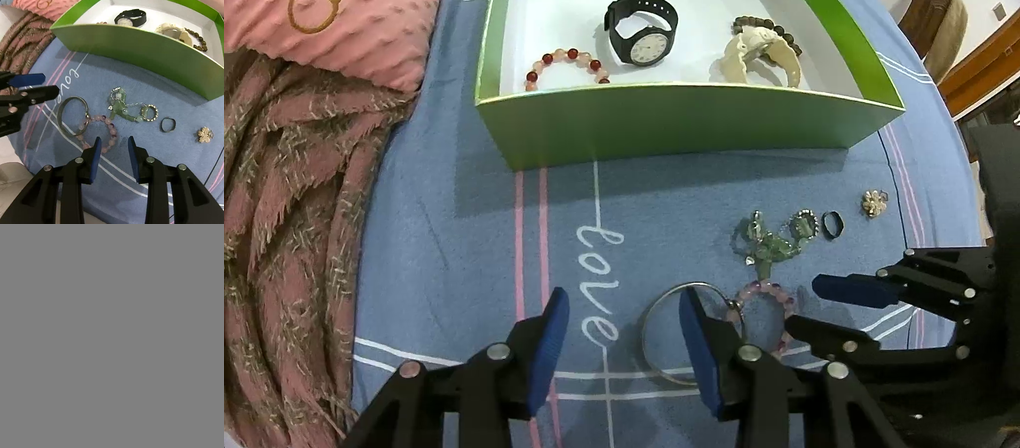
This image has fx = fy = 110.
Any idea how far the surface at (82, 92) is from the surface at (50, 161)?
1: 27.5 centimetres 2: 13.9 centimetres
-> 2
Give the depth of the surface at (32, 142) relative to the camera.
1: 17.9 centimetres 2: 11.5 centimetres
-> 1
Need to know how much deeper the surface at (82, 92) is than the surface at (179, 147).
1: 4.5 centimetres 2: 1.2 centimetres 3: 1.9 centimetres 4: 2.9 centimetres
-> 1
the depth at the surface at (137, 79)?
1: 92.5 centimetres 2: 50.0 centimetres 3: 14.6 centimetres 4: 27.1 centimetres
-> 3
